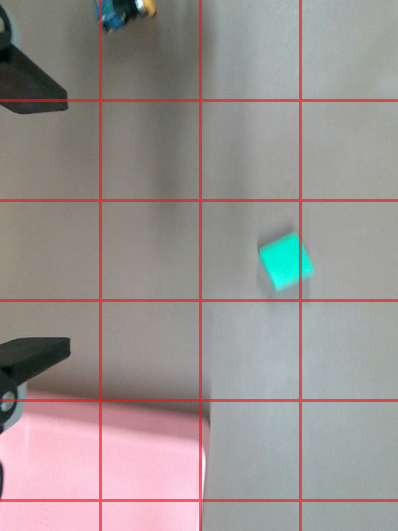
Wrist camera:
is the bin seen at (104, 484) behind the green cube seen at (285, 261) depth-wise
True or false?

True.

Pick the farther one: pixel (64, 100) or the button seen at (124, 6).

The button seen at (124, 6).

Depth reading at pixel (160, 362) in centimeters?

Approx. 50.9 centimetres.

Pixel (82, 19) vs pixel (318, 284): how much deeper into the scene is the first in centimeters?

Approx. 7.5 centimetres.

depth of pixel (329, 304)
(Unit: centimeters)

Approx. 47.5 centimetres.

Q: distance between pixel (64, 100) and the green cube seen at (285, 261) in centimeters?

Approx. 33.5 centimetres.

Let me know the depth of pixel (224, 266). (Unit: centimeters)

Approx. 50.1 centimetres.

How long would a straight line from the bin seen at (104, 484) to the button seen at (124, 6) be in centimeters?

Approx. 64.0 centimetres.

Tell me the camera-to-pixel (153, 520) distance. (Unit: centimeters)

Approx. 50.0 centimetres.

